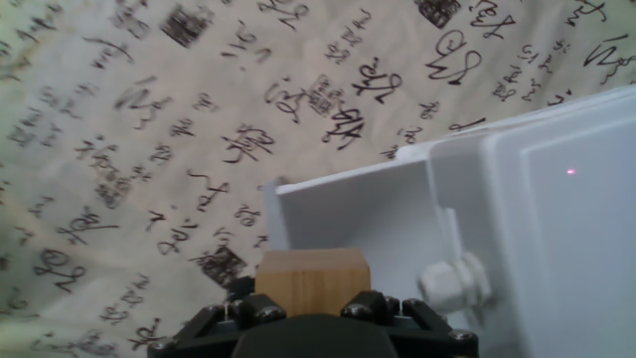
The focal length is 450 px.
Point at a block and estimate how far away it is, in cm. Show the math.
Pixel: (312, 279)
Edge pixels: (255, 284), (369, 281)
Span in pixels = sqrt((369 - 255)**2 + (284 - 281)**2) = 114 px
Real span ~ 3.8 cm
Depth = focal length * real span / span in pixels = 450 * 3.8 / 114 = 15.0 cm
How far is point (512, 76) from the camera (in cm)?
42.2
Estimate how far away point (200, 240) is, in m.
0.401
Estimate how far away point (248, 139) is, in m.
0.403
